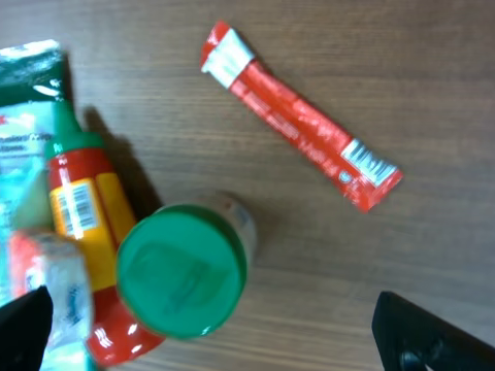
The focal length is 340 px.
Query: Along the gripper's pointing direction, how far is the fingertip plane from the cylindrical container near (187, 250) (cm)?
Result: 6.3 centimeters from the fingertips.
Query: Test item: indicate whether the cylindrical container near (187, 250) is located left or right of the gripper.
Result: My answer: left.
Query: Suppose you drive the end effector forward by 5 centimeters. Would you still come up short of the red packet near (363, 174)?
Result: yes
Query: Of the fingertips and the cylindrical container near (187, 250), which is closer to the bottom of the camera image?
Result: The fingertips are nearer the bottom of the camera image than the cylindrical container near (187, 250).
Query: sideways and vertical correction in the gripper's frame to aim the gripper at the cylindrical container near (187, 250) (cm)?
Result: You'd move 1.3 centimeters to the left and 2.6 centimeters down.
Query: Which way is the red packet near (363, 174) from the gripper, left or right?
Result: Easy: right.
